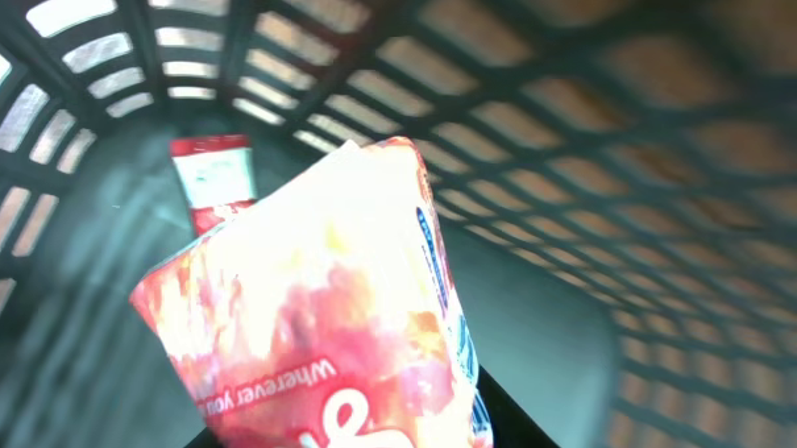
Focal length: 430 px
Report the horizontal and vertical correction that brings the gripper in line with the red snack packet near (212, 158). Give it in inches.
3.1 inches to the left, then 0.5 inches up
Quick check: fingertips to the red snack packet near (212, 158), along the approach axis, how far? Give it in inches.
about 5.2 inches
